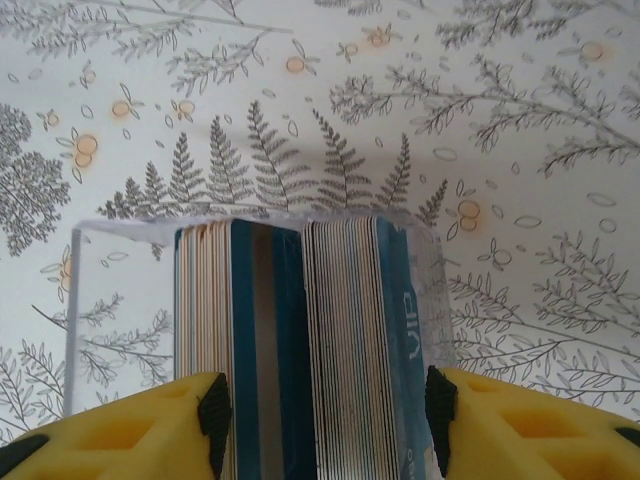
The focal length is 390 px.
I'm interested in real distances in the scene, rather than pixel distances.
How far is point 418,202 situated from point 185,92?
4.89 inches

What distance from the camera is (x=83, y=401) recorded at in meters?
0.166

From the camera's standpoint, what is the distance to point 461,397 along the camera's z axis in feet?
0.242

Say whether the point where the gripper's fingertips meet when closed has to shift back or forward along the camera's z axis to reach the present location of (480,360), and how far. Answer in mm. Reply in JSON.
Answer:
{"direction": "forward", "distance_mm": 62}

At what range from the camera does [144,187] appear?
0.183 meters

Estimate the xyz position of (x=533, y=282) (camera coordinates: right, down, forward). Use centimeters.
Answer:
(8.6, 1.8, 15.9)

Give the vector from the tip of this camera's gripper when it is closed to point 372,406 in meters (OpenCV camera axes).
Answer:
(0.011, 0.006, 0.005)

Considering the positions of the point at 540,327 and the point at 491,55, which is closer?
the point at 540,327

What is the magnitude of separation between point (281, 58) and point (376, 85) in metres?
0.049

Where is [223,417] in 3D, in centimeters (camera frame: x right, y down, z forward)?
(-2.3, 4.1, 9.0)

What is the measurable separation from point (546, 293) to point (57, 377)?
211mm

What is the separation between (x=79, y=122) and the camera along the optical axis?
0.193 metres

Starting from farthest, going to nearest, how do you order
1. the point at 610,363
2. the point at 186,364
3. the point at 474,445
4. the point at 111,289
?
the point at 111,289, the point at 610,363, the point at 186,364, the point at 474,445

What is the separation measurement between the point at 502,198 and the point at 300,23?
12.8 cm

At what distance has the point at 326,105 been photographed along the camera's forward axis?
7.18 inches

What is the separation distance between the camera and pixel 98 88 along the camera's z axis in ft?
0.642

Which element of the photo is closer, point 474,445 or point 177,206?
point 474,445

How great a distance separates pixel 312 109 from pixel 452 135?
2.56 inches

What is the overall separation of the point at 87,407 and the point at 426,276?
15.5 cm

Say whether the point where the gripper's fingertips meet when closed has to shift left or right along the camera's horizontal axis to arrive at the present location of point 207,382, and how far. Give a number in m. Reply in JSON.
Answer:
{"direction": "left", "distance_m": 0.026}

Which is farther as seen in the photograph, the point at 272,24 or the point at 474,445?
the point at 272,24

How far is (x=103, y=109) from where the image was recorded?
7.59 inches

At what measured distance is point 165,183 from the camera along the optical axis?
182 mm

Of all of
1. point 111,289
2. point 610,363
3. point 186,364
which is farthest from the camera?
point 111,289

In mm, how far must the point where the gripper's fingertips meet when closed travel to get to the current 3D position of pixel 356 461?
22

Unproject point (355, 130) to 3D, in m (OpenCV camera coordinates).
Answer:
(0.015, -0.050, 0.179)

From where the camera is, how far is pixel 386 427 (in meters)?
0.097
